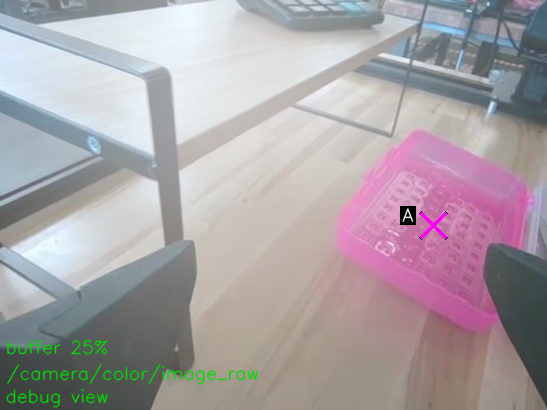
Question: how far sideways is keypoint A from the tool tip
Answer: right 9.4 cm

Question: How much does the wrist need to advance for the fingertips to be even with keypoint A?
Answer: 22.0 cm

